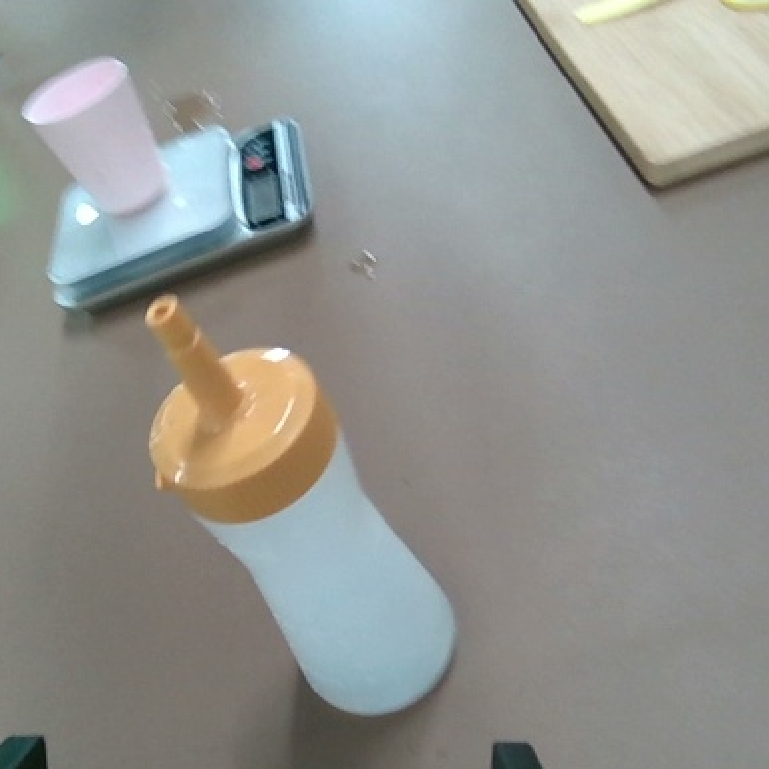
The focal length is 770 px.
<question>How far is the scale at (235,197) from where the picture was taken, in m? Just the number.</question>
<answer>0.554</answer>
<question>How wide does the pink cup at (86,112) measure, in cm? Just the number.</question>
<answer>6.6</answer>
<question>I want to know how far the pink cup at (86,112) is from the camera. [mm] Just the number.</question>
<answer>499</answer>
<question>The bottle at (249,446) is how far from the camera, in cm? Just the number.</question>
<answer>20.6</answer>
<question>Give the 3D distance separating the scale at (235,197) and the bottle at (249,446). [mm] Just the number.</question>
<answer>401</answer>
